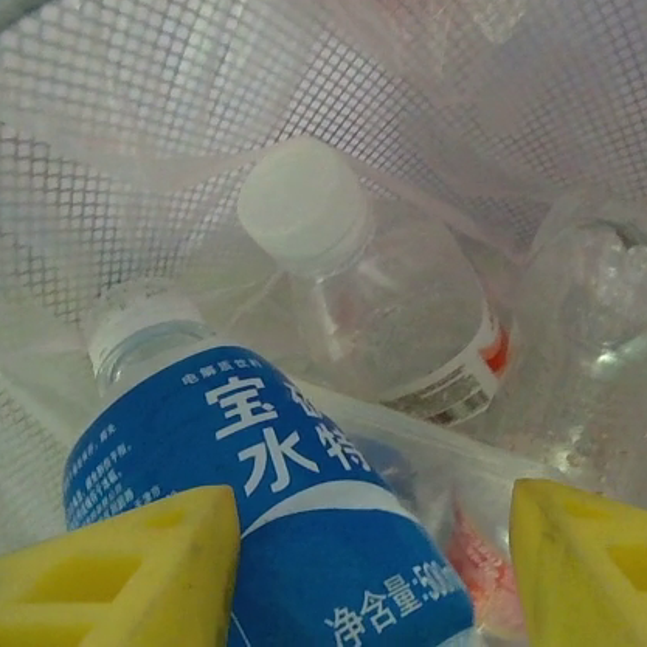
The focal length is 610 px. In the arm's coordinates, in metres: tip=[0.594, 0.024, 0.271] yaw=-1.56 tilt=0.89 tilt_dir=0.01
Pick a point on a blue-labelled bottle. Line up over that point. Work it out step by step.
Blue-labelled bottle: pixel (252, 509)
Going straight down, the gripper lands at: (374, 512)
Gap right in the image ≈ -0.019 m
Gap up in the image ≈ 0.001 m
Image right, in the arm's axes = (cos(yaw), sin(yaw)) = (cos(-1.56), sin(-1.56)) = (0.011, -1.000)
Image up, in the arm's axes = (-sin(yaw), cos(yaw)) = (1.000, 0.011)
Move = gap right × image right + gap up × image up = -0.019 × (0.011, -1.000) + 0.001 × (1.000, 0.011) = (0.001, 0.019) m
Goal = tip + move = (0.594, 0.024) + (0.001, 0.019) = (0.595, 0.043) m
Distance to move = √(0.001² + 0.019²) = 0.019 m
Lined up to begin with (within 0.02 m)? 0.019 < 0.02, so yes
